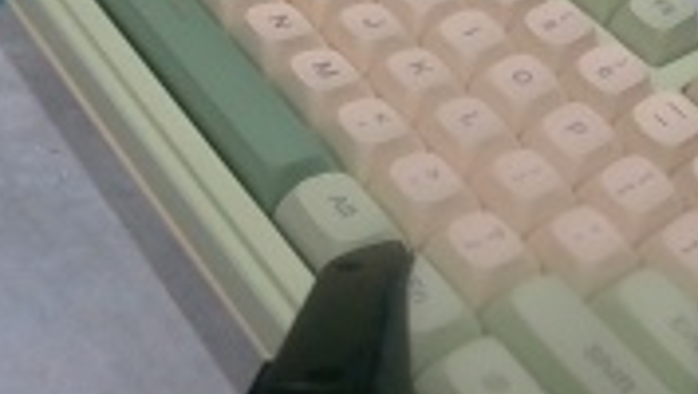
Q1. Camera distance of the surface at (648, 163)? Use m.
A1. approx. 0.179m

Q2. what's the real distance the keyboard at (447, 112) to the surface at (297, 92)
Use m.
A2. approx. 0.033m

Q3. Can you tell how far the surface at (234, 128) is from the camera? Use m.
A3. approx. 0.182m

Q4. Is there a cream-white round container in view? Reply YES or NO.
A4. NO

